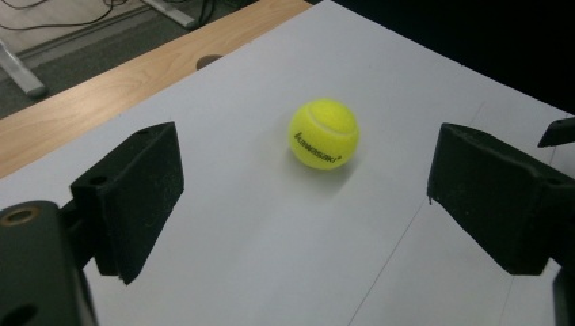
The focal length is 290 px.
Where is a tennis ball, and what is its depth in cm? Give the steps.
Position in the image: (324, 129)
Edge pixels: (324, 98), (324, 169)
Span in pixels = 169 − 98 = 71 px
True span ≈ 6.3 cm
Depth = focal length × true span / span in pixels = 290 × 6.3 / 71 = 25.7 cm
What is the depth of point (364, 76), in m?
0.397
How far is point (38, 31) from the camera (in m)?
1.420
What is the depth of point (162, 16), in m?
1.614
